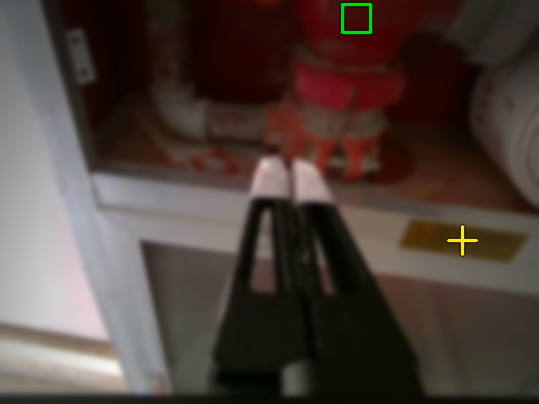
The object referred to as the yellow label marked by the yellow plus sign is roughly 4 in long.
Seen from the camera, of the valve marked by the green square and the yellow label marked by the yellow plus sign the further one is the yellow label.
